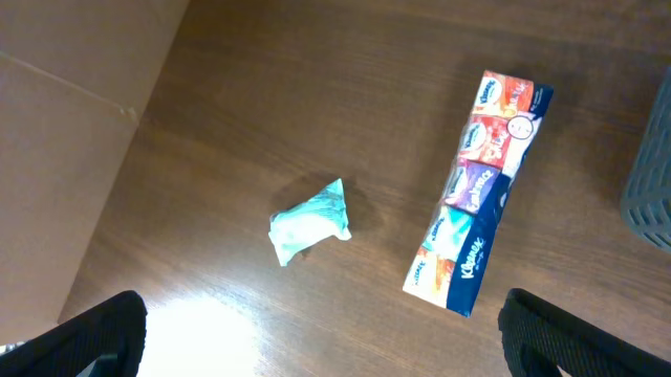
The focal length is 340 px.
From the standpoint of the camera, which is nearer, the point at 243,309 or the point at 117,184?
the point at 243,309

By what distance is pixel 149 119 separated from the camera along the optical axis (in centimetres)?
59.6

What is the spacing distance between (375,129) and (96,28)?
436 millimetres

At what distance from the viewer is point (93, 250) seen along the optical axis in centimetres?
58.9

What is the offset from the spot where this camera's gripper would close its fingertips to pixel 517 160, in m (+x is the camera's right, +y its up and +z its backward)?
(0.193, 0.064, -0.263)

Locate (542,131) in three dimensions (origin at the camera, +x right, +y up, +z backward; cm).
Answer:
(24.8, 7.0, -40.7)

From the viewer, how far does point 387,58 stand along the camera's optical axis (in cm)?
48.3

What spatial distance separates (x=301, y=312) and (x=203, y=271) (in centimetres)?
16.9

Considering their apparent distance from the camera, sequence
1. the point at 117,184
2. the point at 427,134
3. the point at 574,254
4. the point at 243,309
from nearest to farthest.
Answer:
1. the point at 574,254
2. the point at 427,134
3. the point at 243,309
4. the point at 117,184

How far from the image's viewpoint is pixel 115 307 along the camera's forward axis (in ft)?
0.25

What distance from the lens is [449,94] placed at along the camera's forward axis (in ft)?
1.47

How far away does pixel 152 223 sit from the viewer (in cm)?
55.9

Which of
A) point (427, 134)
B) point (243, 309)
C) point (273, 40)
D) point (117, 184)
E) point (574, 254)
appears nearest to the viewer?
point (574, 254)

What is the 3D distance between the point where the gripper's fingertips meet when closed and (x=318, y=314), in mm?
381

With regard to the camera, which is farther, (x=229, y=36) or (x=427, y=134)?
(x=229, y=36)

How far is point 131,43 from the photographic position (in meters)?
0.55

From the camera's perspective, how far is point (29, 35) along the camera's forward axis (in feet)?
1.42

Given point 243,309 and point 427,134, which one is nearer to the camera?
point 427,134

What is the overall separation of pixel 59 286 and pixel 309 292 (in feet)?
1.48

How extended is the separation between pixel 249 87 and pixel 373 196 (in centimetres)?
27.2

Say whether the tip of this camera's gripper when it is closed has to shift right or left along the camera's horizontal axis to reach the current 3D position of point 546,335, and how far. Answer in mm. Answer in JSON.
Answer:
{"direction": "right", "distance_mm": 43}

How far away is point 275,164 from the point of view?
1.665 ft

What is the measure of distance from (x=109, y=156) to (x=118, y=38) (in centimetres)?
19.3

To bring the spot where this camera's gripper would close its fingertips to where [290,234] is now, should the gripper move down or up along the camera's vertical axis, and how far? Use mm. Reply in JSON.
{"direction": "down", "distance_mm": 25}

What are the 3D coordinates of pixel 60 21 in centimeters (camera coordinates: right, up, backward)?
(-37.3, 22.7, -45.5)

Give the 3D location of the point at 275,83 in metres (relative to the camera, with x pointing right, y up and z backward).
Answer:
(-0.095, 0.166, -0.532)

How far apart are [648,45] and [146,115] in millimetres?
729
